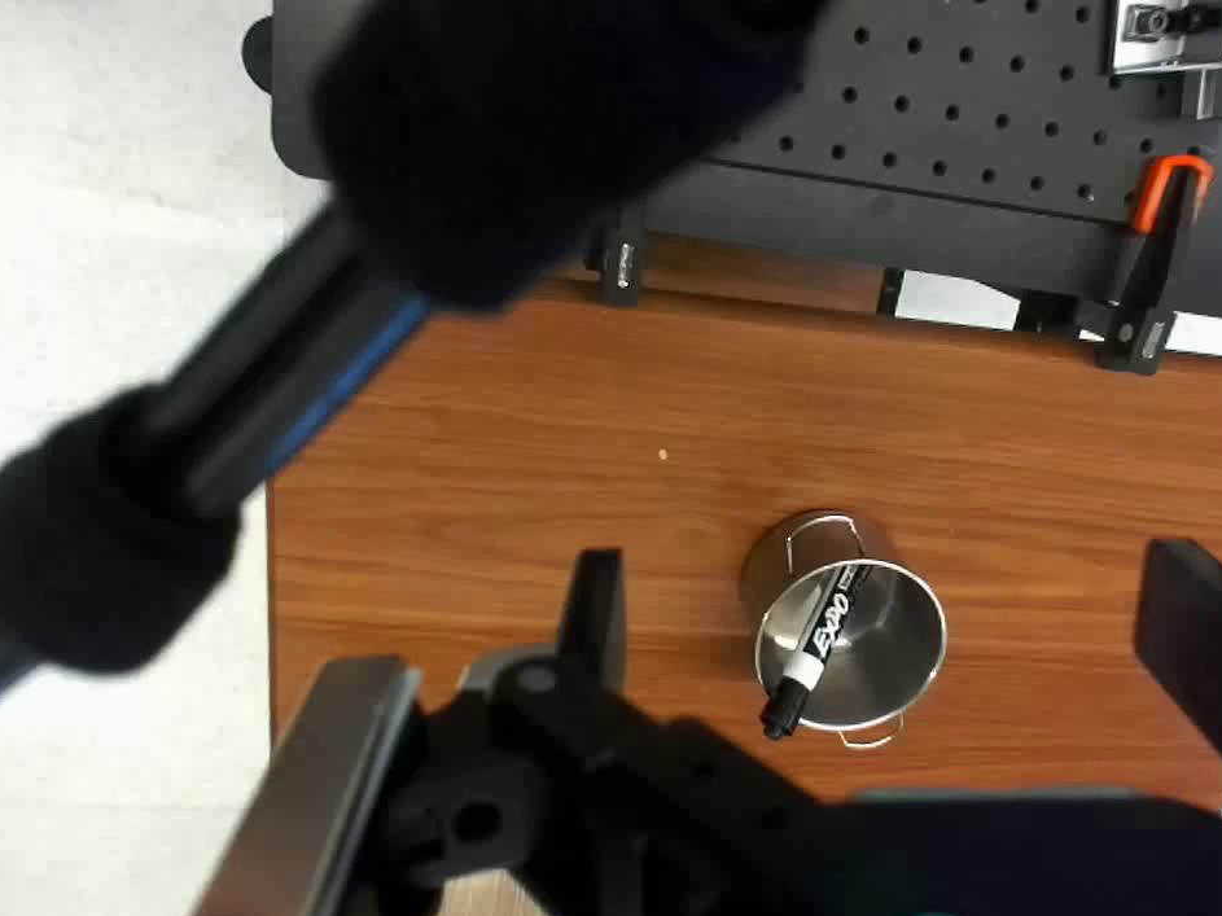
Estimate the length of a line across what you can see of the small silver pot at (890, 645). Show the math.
Physical span ~ 11.6 cm
Opposite edges: (757, 543), (915, 700)
Span in the image = sqrt((915 - 757)**2 + (700 - 543)**2) = 223 px
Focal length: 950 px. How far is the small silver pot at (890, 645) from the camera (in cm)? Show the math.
Distance from the camera = focal length * physical span / span in the image = 950 * 11.6 / 223 = 49.4 cm
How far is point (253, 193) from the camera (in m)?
1.233
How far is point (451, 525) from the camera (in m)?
0.488
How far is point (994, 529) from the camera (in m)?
0.535
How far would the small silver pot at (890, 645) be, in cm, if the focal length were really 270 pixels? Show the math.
Distance from the camera = focal length * physical span / span in the image = 270 * 11.6 / 223 = 14.0 cm
